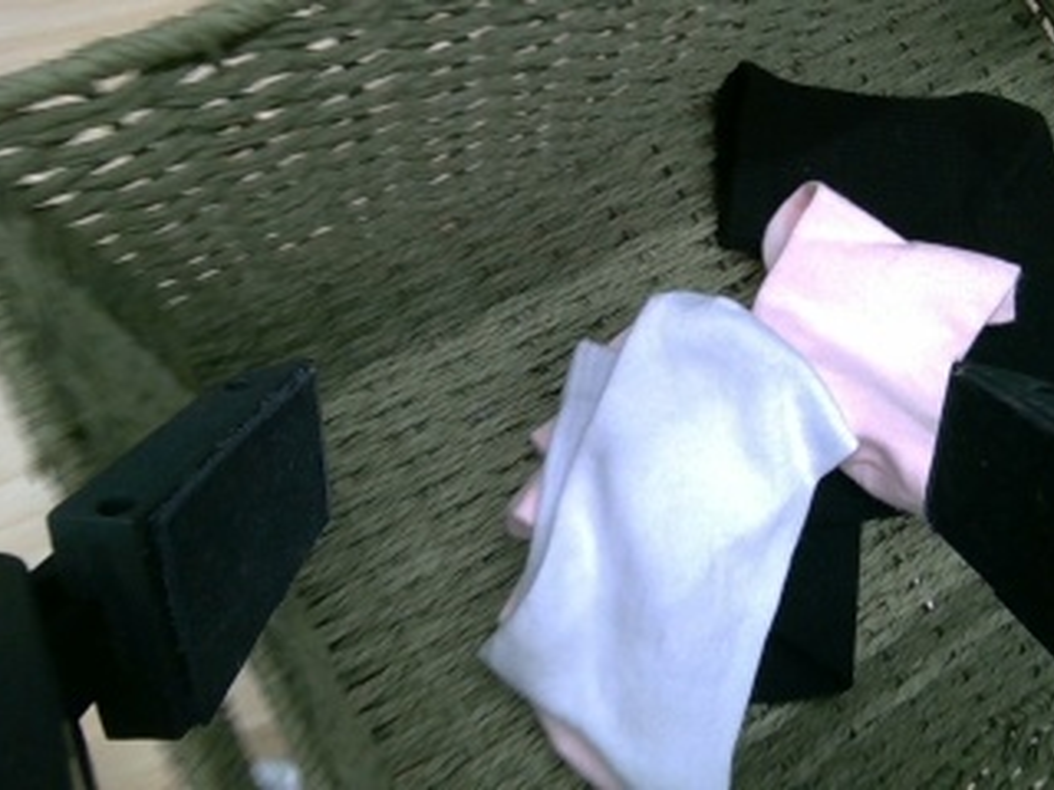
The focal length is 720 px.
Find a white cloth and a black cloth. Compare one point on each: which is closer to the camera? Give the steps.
White cloth: pixel (624, 646), depth ≈ 20.7 cm
Black cloth: pixel (943, 162), depth ≈ 28.1 cm
Compare the depths: 20.7 < 28.1
Answer: white cloth
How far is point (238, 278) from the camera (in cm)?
22.0
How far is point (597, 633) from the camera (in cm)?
20.7
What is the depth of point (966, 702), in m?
0.245
